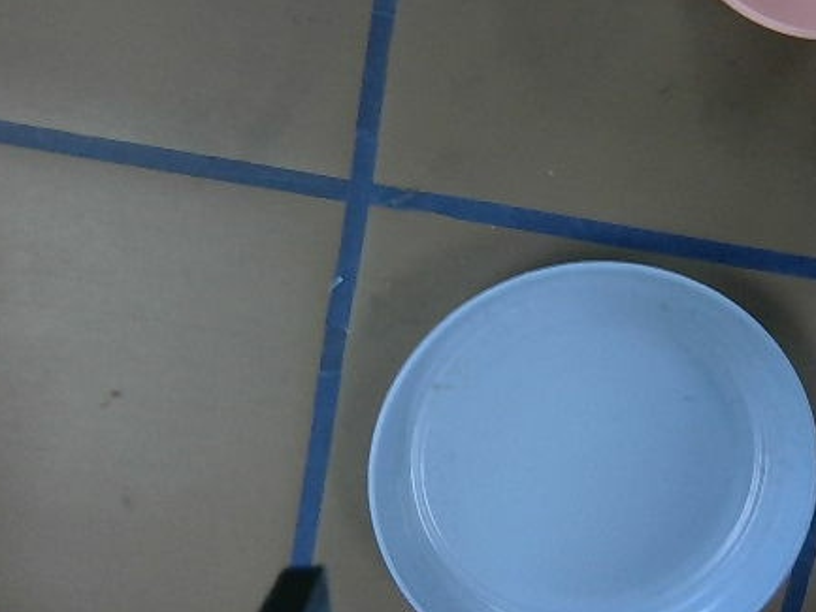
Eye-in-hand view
Horizontal alignment with the blue plate near 592,471 requires moving which way, left or right?
right
How far in the gripper's pointing direction does the blue plate near 592,471 lie beyond the fingertips? A rough figure will do.
about 247 millimeters
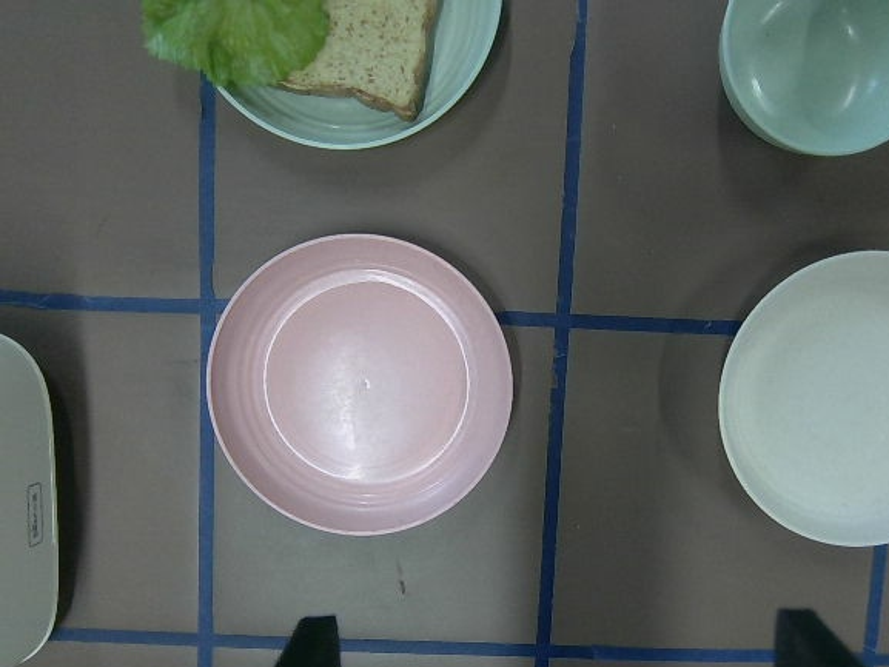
Horizontal alignment with the pink plate near 359,382 requires moving which way, left or right?
left
How far in the gripper's pointing direction does the pink plate near 359,382 lie beyond the fingertips? A rough figure will do.
about 341 millimeters
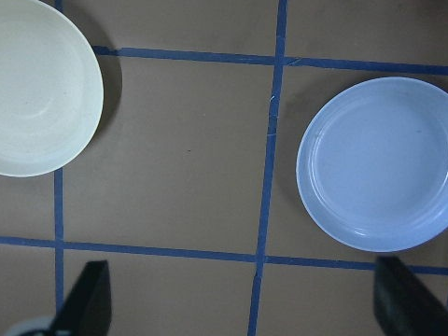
Horizontal alignment with the blue plate near 387,163 requires moving which way, left or right?
right
How far in the gripper's pointing direction does the cream-white plate near 13,84 lie beyond the fingertips? A rough figure will do.
about 340 millimeters
